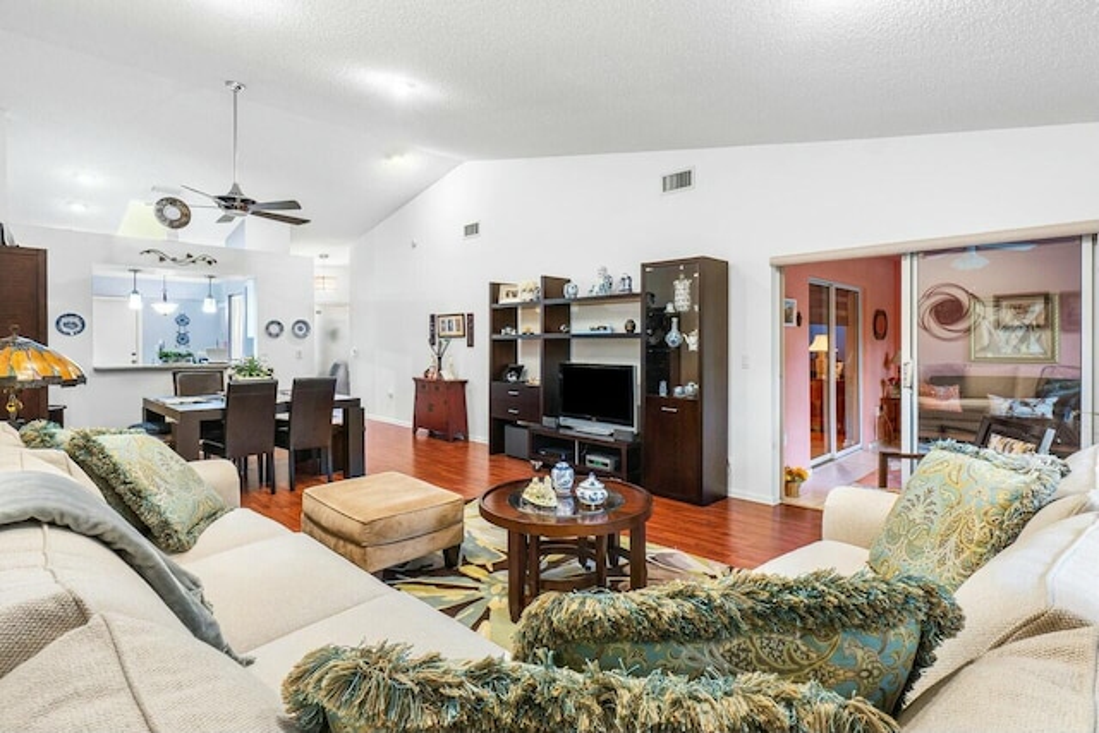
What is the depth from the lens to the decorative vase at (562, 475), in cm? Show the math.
Opposite edges: (562, 460), (562, 495)
Real size parallel to the image plane ~ 18.0 cm
Apparent size = 495 - 460 = 35 px
Focal length ~ 570 px
Depth = focal length * real size / apparent size = 570 * 18.0 / 35 = 293.1 cm
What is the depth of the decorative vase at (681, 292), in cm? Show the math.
Opposite edges: (682, 273), (682, 312)
Real size parallel to the image plane ~ 32.0 cm
Apparent size = 312 - 273 = 39 px
Depth = focal length * real size / apparent size = 570 * 32.0 / 39 = 467.7 cm
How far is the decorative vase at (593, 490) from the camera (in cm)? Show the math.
Opposite edges: (581, 480), (602, 505)
Real size parallel to the image plane ~ 15.9 cm
Apparent size = sqrt((602 - 581)**2 + (505 - 480)**2) = 33 px
Depth = focal length * real size / apparent size = 570 * 15.9 / 33 = 274.6 cm
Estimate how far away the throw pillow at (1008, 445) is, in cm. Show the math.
Opposite edges: (988, 440), (1036, 453)
Real size parallel to the image plane ~ 26.0 cm
Apparent size = sqrt((1036 - 988)**2 + (453 - 440)**2) = 50 px
Depth = focal length * real size / apparent size = 570 * 26.0 / 50 = 296.4 cm
